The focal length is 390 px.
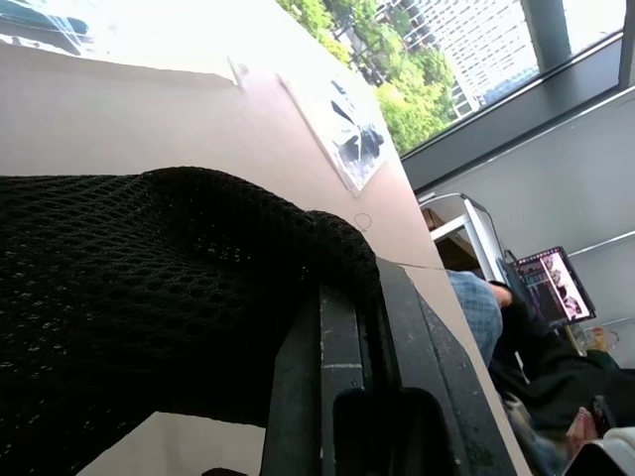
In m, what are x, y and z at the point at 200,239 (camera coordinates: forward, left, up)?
(0.102, 0.030, 0.001)

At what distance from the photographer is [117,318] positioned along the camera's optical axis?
73mm

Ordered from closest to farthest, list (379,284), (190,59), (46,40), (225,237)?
1. (379,284)
2. (225,237)
3. (46,40)
4. (190,59)

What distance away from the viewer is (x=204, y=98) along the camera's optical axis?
0.274 metres

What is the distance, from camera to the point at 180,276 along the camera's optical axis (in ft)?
0.275

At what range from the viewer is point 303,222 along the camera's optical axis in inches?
3.34

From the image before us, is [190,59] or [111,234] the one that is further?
[190,59]

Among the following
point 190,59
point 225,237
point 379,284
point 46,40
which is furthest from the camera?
point 190,59

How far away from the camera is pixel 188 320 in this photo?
0.074 meters

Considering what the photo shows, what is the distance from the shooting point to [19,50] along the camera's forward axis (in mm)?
171

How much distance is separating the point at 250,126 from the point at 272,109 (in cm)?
6.5

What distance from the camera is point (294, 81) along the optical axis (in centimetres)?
44.8

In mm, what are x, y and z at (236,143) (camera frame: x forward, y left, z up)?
(282, 59, 73)

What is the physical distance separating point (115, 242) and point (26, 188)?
0.112 feet

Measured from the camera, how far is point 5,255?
0.080 m

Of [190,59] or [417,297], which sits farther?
[190,59]

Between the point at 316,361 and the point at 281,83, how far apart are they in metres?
0.405

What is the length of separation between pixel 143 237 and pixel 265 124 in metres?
0.261

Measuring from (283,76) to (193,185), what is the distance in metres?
0.359

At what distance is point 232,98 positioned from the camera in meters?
0.309

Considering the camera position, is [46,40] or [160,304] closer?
[160,304]

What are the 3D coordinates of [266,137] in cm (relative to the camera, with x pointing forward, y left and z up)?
(32.9, 4.4, 8.9)

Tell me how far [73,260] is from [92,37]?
0.591 ft
